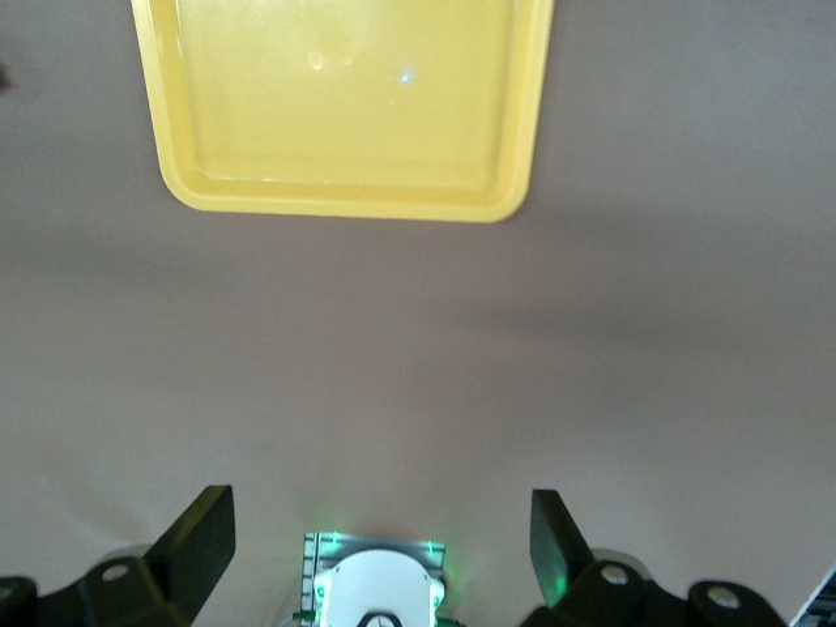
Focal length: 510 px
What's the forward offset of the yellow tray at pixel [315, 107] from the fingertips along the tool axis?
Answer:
32.1 cm
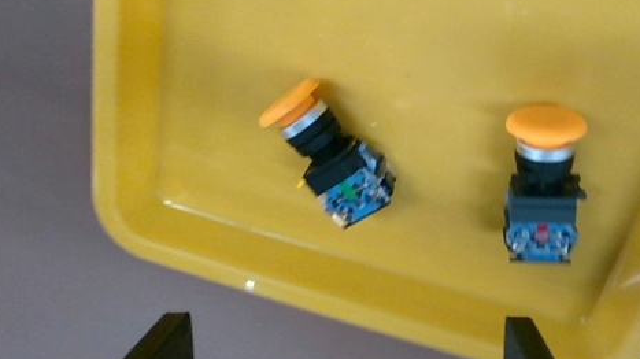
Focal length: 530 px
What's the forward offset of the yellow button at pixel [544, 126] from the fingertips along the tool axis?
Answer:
10.3 cm
